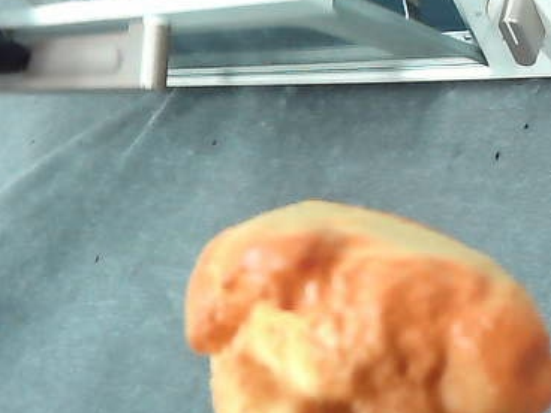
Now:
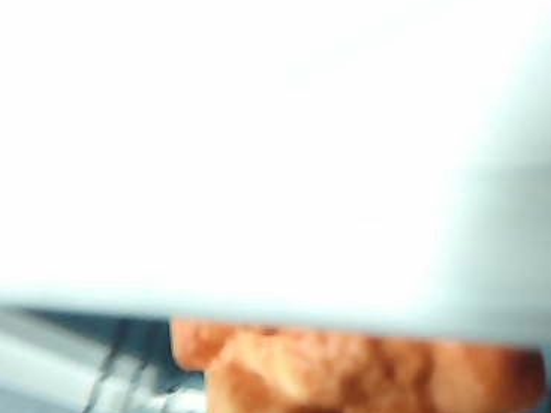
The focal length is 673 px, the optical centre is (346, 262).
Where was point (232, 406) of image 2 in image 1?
moved
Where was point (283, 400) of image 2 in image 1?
moved
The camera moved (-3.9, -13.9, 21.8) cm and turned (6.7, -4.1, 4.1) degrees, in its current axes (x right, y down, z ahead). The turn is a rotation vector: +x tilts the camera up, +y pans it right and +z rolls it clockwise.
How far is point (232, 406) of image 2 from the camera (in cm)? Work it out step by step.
Match in image 1: it moved, so can't triangulate
Estimated depth ≈ 8.0 cm
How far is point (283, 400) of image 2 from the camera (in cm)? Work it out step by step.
Match in image 1: it moved, so can't triangulate
Estimated depth ≈ 7.8 cm
